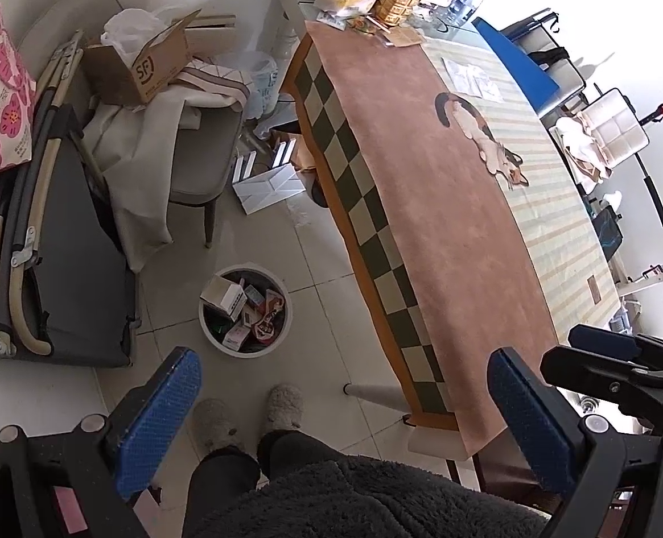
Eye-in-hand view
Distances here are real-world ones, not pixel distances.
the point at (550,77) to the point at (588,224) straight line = 30.2 inches
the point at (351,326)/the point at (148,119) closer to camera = the point at (148,119)
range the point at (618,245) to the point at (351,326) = 81.6 inches
